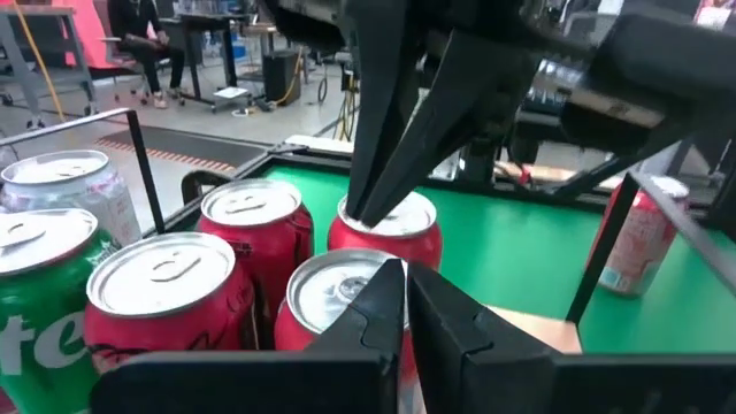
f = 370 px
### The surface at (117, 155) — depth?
284.9 cm

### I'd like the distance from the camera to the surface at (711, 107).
11.6 cm

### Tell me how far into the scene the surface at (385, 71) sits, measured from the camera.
13.6 cm

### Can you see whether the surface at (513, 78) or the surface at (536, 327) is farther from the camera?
the surface at (536, 327)

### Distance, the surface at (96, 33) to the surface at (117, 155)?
210.7 cm

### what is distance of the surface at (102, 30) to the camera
397.7 cm

